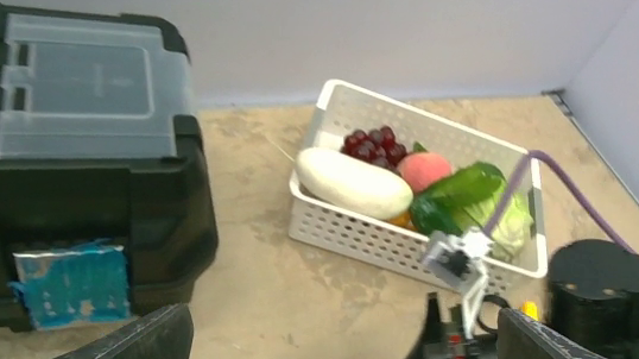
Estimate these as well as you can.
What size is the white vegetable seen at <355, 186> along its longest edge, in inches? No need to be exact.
That's around 5 in.
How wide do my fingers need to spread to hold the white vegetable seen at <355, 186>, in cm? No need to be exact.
Somewhere near 5 cm.
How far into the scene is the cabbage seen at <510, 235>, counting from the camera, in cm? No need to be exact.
Looks like 58 cm.
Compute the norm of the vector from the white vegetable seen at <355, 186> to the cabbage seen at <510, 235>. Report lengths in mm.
~192 mm
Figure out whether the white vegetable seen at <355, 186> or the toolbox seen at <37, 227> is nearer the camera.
The toolbox is closest.
